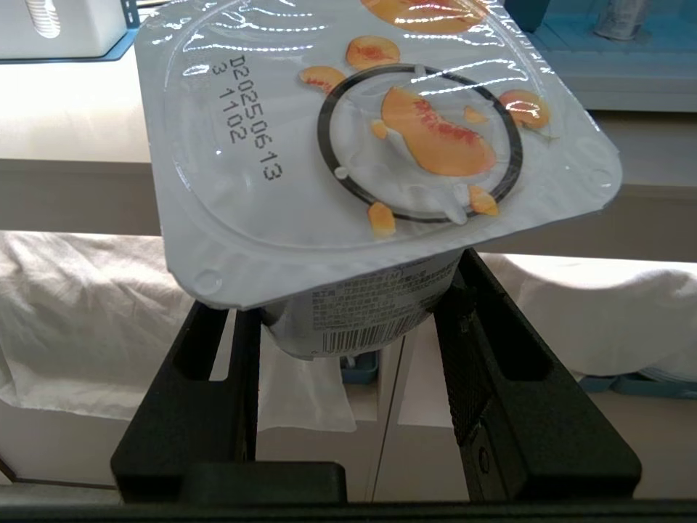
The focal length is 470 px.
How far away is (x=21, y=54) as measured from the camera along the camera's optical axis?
0.665m

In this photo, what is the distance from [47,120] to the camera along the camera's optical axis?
0.524 metres

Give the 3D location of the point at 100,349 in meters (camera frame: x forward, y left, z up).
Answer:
(0.806, 0.446, -0.159)

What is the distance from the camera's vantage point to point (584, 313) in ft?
2.486

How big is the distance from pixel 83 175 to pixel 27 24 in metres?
0.360

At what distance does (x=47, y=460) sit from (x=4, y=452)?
9.0 cm

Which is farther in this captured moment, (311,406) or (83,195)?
(311,406)

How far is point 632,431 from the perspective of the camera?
832mm

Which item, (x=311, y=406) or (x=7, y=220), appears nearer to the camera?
(x=7, y=220)

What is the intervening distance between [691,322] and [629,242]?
34.0 centimetres

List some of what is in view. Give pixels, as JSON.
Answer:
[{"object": "peach-lidded yogurt cup", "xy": [362, 144]}]

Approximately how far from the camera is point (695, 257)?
53.8 centimetres

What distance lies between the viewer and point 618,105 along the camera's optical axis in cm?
55.6

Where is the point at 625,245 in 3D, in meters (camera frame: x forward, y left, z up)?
(0.526, -0.292, 0.017)

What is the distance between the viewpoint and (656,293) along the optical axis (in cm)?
75.2

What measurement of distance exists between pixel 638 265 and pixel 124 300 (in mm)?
828

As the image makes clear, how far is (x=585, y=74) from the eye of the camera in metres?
0.539
